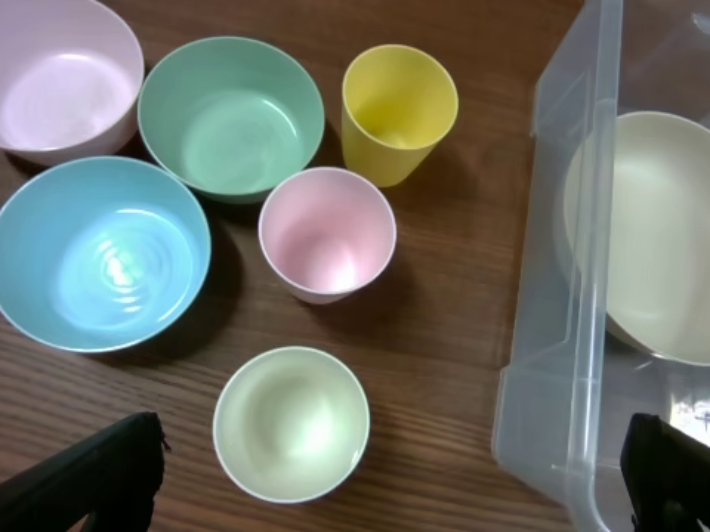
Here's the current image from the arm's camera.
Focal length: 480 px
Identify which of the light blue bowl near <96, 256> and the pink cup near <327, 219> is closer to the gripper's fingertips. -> the pink cup
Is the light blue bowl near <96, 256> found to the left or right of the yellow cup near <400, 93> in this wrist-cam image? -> left
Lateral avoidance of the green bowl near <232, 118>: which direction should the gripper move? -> right
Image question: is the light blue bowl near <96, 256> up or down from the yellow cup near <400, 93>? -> down
